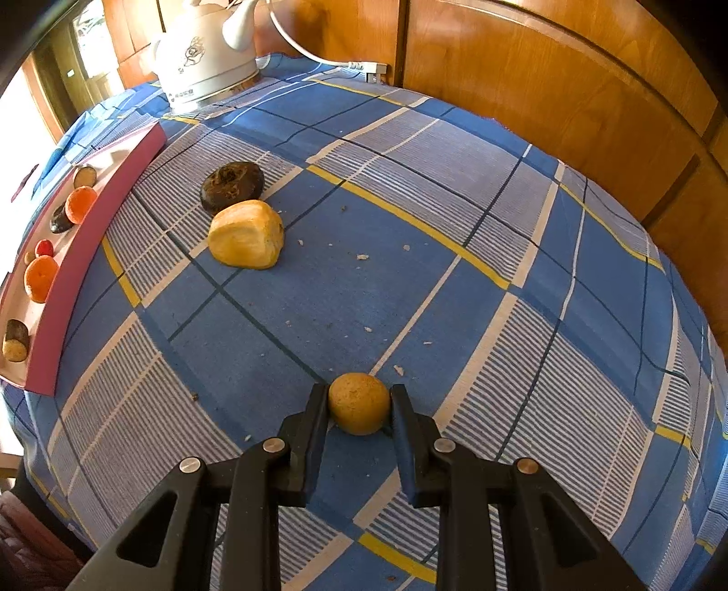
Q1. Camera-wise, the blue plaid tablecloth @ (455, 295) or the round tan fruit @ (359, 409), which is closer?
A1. round tan fruit

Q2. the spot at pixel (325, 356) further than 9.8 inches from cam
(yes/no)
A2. No.

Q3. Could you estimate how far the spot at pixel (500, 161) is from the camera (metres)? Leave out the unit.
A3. 0.200

